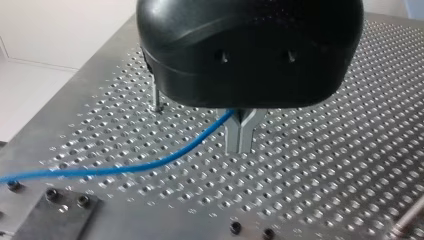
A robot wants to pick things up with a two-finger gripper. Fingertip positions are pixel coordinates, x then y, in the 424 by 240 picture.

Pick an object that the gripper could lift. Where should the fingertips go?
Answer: [[141, 138], [210, 158]]

